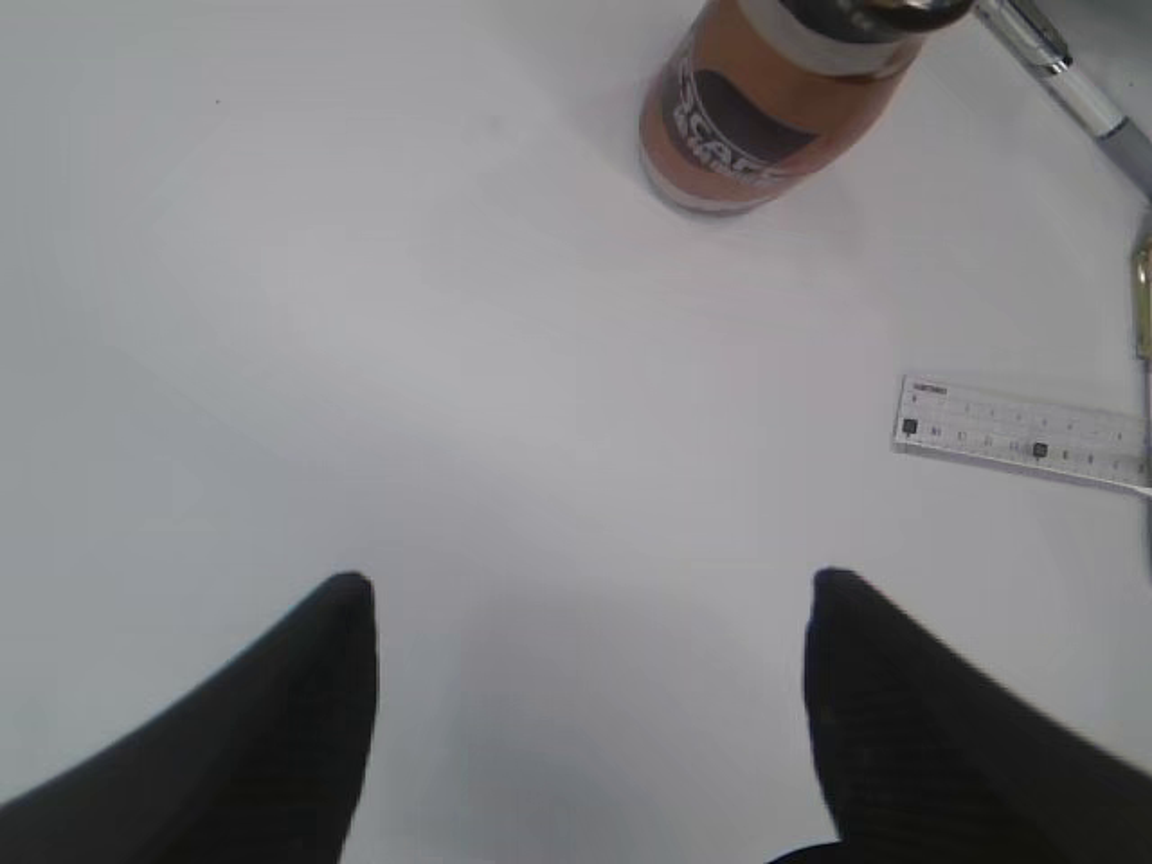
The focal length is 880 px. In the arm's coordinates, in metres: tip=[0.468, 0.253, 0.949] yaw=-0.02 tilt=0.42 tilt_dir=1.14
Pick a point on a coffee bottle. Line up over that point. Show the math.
Coffee bottle: at (764, 94)
Going straight down, the gripper lands at: (489, 504)
Error right in the image ≈ 0.061 m
Error up in the image ≈ 0.110 m
Image right, in the arm's axes = (cos(yaw), sin(yaw)) = (cos(-0.02), sin(-0.02)) = (1.000, -0.020)
Image up, in the arm's axes = (-sin(yaw), cos(yaw)) = (0.020, 1.000)
Move = error right × image right + error up × image up = 0.061 × (1.000, -0.020) + 0.110 × (0.020, 1.000) = (0.063, 0.109) m
New position = tip + move = (0.468, 0.253) + (0.063, 0.109) = (0.531, 0.362) m
Distance to move = √(0.063² + 0.109²) = 0.126 m
Already lined up (within 0.02 m)? 0.126 ≥ 0.02, so no
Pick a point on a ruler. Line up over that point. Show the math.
Ruler: at (1017, 434)
Going straight down, the gripper lands at: (489, 504)
Error right in the image ≈ 0.198 m
Error up in the image ≈ 0.024 m
Image right, in the arm's axes = (cos(yaw), sin(yaw)) = (cos(-0.02), sin(-0.02)) = (1.000, -0.020)
Image up, in the arm's axes = (-sin(yaw), cos(yaw)) = (0.020, 1.000)
Move = error right × image right + error up × image up = 0.198 × (1.000, -0.020) + 0.024 × (0.020, 1.000) = (0.198, 0.020) m
New position = tip + move = (0.468, 0.253) + (0.198, 0.020) = (0.666, 0.273) m
Distance to move = √(0.198² + 0.020²) = 0.199 m
Already lined up (within 0.02 m)? 0.199 ≥ 0.02, so no
